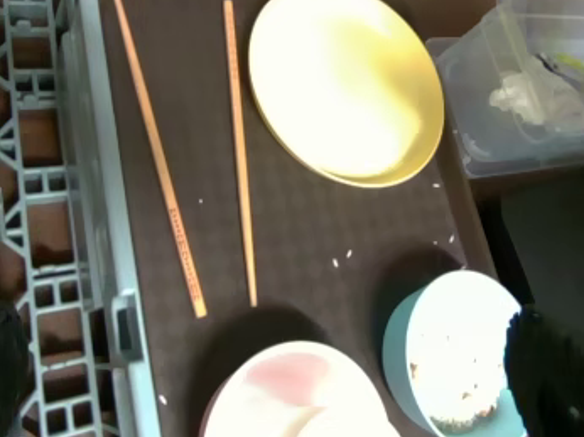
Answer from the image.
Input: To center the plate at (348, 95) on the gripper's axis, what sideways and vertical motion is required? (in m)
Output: right by 0.074 metres and down by 0.098 metres
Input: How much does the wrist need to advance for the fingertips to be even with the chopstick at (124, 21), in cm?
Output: ~33.0 centimetres
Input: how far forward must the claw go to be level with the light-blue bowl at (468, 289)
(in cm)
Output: ~26.0 centimetres
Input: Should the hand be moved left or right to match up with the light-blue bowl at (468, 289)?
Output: right
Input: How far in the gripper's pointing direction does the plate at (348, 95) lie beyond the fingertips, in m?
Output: ~0.364 metres
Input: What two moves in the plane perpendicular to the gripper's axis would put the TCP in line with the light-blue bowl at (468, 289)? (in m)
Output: right by 0.161 metres and down by 0.218 metres
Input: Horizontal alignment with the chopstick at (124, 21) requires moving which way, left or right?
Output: left
